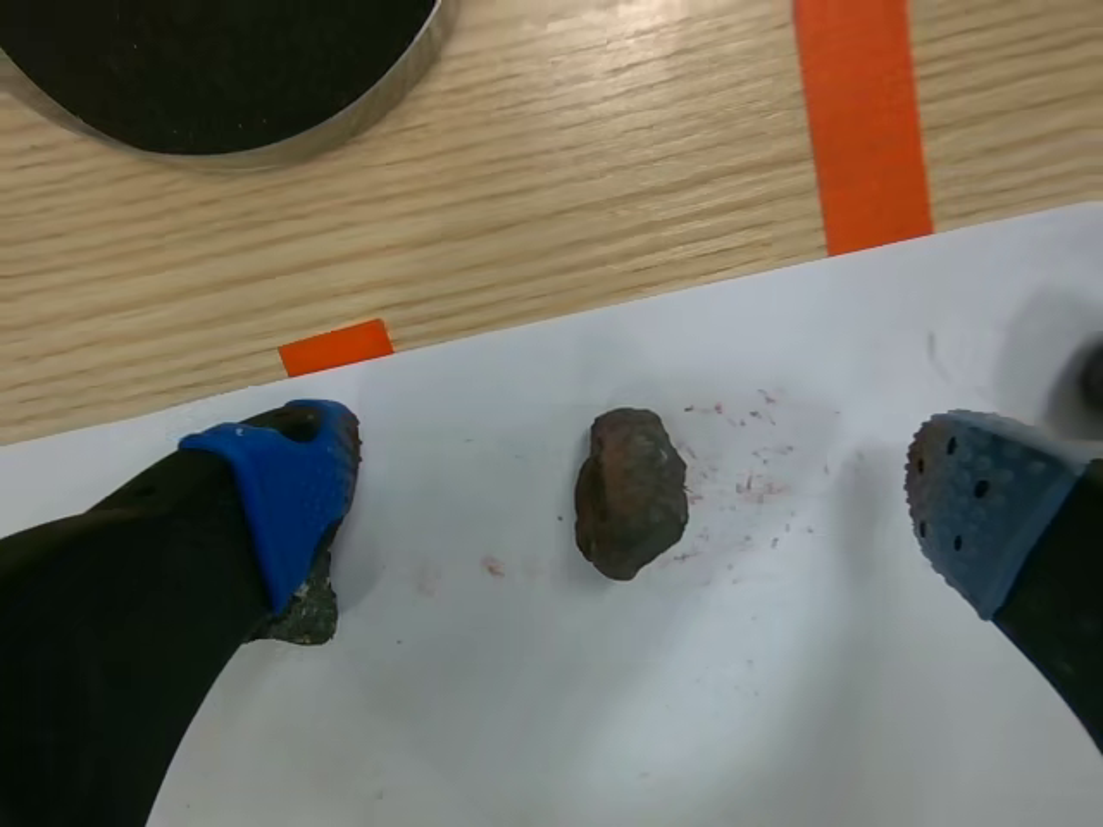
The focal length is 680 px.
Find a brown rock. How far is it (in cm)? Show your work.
Position in the image: (631, 490)
Endpoints: (631, 409), (631, 578)
Size in the image = 578 - 409 = 169 px
Physical size ~ 3.0 cm
Distance = focal length * physical size / size in the image = 680 * 3.0 / 169 = 12.1 cm
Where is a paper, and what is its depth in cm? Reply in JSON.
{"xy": [776, 690], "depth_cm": 14.1}
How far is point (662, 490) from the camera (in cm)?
11.1
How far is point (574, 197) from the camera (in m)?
0.122
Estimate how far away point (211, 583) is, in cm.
8.1
